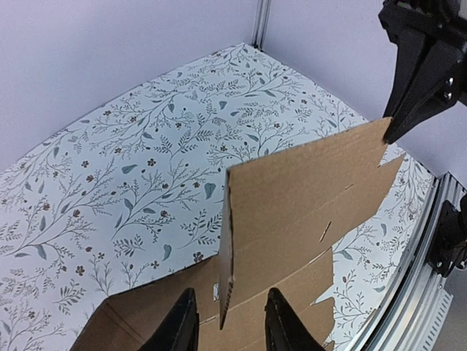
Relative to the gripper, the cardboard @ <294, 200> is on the right.
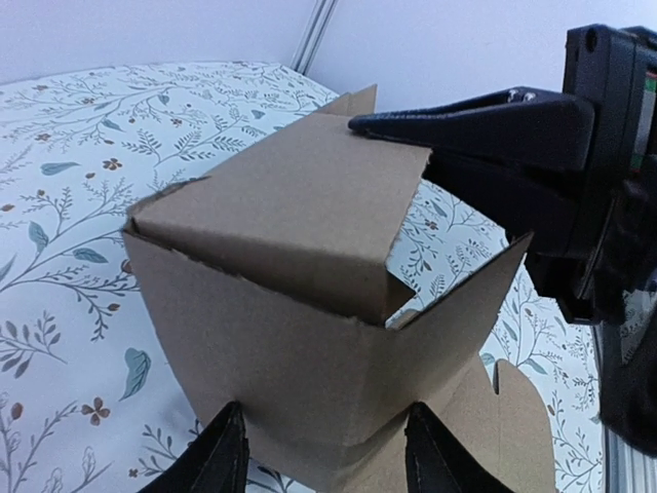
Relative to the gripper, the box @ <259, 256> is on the left.
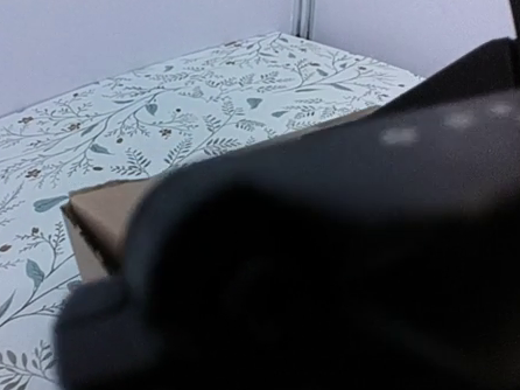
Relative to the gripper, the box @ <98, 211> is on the left.
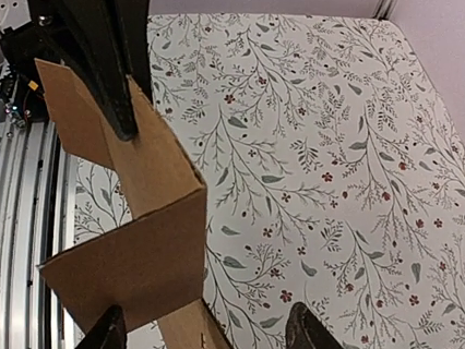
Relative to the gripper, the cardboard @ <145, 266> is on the left.
